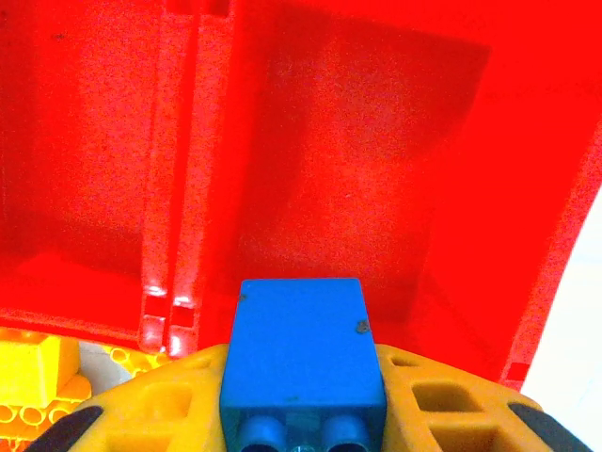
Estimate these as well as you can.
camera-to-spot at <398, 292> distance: 196 millimeters
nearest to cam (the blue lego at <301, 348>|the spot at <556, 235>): the blue lego at <301, 348>
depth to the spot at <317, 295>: 94 millimeters
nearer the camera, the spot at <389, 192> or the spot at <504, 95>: the spot at <504, 95>
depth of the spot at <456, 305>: 155 millimeters
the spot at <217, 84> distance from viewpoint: 96 millimeters
